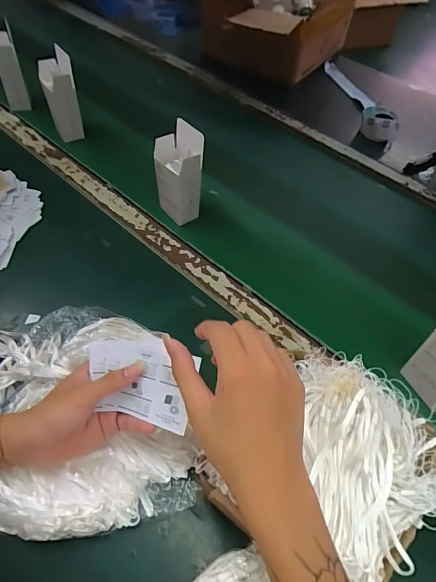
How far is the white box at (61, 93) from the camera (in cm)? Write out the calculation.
Edges: (54, 43), (73, 141)
True span ≈ 18.3 cm
Span in the image = √((73 − 54)² + (141 − 43)²) = 100 px
Focal length ≈ 400 px
Depth = focal length × true span ÷ span in the image = 400 × 18.3 ÷ 100 = 73.2 cm
